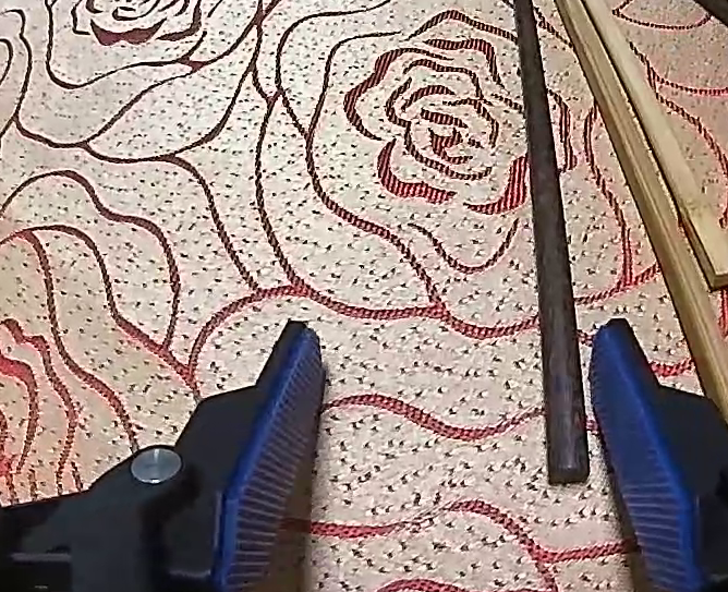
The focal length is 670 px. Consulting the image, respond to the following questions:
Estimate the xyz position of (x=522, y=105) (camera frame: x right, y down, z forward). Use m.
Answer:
(0.042, -0.050, 0.170)

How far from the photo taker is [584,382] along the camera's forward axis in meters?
0.127

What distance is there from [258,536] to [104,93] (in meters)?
0.167

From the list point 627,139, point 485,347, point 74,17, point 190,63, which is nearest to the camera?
point 485,347

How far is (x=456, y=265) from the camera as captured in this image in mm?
146

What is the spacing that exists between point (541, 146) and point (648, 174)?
0.028 meters

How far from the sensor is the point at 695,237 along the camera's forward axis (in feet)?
0.444

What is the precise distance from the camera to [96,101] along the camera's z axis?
0.199m

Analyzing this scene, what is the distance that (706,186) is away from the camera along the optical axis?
146 mm

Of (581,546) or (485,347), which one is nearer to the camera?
(581,546)

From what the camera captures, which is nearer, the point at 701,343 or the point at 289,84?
the point at 701,343

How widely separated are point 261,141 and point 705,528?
0.146 m

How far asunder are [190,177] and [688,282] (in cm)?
12.6

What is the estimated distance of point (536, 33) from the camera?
0.604 feet

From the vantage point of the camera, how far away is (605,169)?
0.154 m

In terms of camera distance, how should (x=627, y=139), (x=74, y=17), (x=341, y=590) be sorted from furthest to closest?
(x=74, y=17), (x=627, y=139), (x=341, y=590)

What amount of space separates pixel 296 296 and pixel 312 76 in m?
0.076

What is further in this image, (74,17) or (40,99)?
(74,17)

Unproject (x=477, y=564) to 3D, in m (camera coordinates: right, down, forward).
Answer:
(0.018, 0.048, 0.111)

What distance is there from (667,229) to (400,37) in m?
0.103

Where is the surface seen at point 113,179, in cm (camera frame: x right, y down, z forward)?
(-7.1, -3.0, 17.7)

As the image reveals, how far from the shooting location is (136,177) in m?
0.177

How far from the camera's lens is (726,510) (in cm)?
6.9
